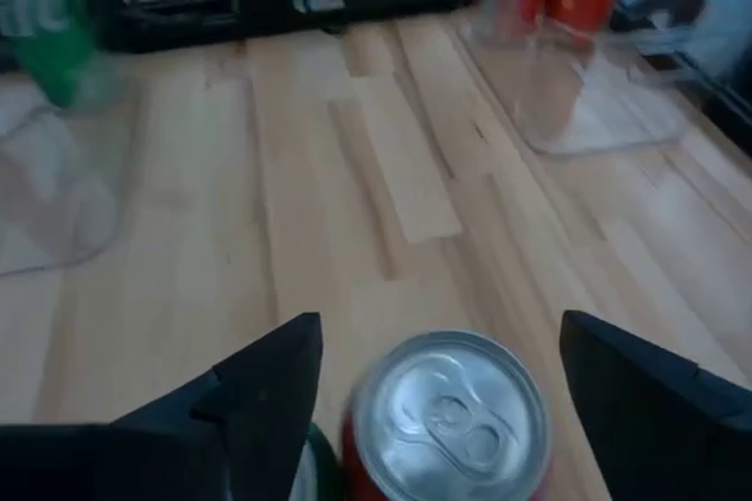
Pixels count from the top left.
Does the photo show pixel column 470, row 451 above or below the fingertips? below
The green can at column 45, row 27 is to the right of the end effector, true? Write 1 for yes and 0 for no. 0
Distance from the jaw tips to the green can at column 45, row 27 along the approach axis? 290mm
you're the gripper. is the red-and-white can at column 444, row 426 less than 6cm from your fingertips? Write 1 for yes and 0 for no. 1
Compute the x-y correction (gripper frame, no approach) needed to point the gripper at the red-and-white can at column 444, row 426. right: 6mm / down: 34mm
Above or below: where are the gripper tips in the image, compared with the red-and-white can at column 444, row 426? above
